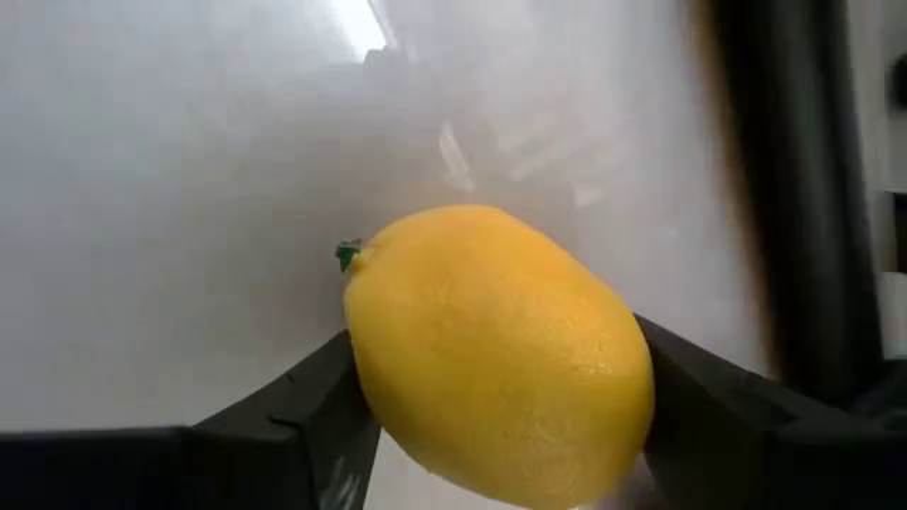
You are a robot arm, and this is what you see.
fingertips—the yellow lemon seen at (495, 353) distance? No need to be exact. 0.04 metres
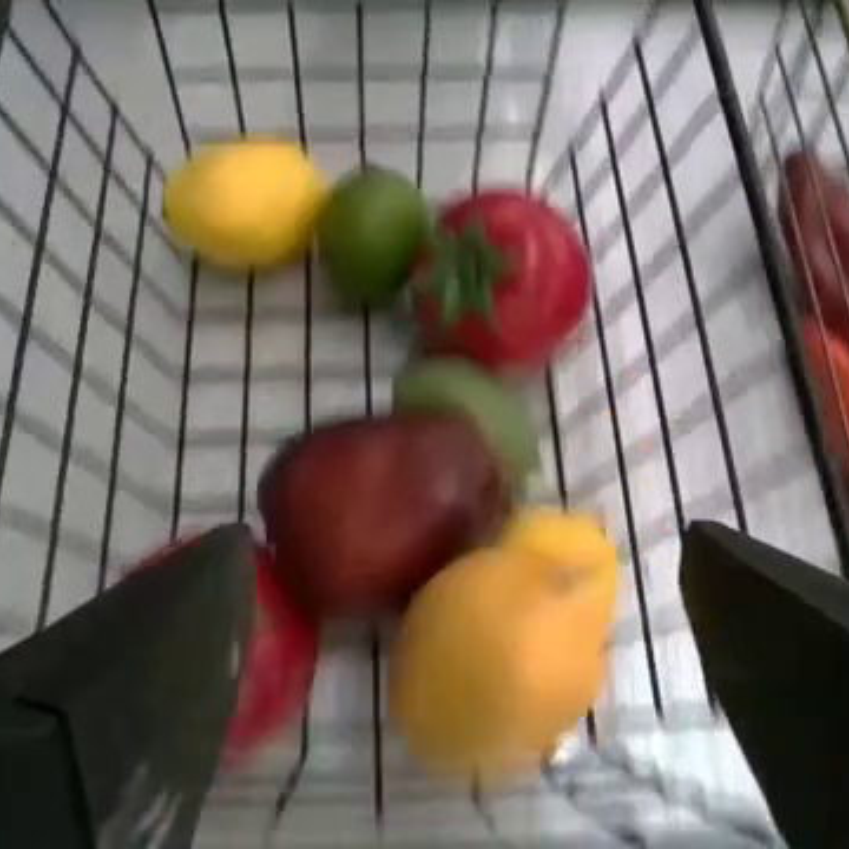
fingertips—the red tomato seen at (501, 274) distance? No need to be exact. 0.18 metres
